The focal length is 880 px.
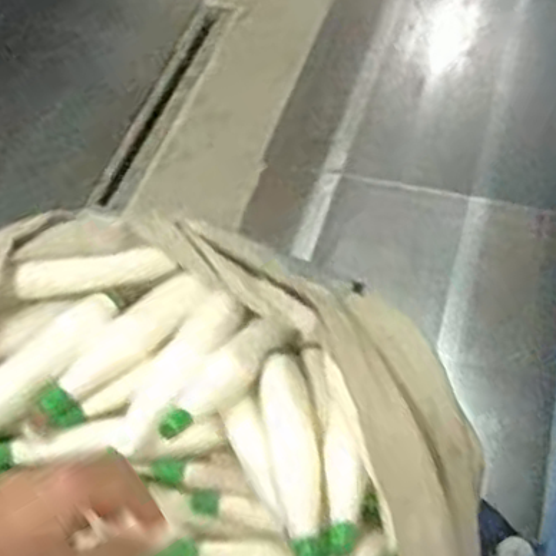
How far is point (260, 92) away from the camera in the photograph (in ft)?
6.780

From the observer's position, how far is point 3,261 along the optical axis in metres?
0.723

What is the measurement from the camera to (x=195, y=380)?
730mm

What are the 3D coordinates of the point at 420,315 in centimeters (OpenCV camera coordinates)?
(27.2, 7.2, 166.2)

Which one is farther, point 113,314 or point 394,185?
point 394,185

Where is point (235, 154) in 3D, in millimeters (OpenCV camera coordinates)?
(-86, -272, 2027)

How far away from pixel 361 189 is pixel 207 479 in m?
1.224

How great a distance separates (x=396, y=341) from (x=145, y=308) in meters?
0.207

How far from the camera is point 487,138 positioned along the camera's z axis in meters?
1.959

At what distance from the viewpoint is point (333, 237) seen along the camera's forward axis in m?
1.830

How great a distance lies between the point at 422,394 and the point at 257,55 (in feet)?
5.210

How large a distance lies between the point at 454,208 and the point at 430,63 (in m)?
0.488

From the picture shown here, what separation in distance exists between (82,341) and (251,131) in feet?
4.481

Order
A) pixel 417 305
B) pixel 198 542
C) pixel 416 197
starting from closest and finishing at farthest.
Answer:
pixel 198 542, pixel 417 305, pixel 416 197

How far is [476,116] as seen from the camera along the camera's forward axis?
6.600ft

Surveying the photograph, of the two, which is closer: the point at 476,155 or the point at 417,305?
the point at 417,305

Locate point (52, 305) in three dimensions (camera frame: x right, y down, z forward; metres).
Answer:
(-0.174, 0.024, 0.741)

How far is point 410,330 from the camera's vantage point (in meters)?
0.703

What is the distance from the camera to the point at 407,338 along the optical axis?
0.693 metres

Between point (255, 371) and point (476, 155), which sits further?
point (476, 155)

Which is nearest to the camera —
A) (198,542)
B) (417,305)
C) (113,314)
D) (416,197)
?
(198,542)

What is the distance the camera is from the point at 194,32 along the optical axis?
222.2 centimetres
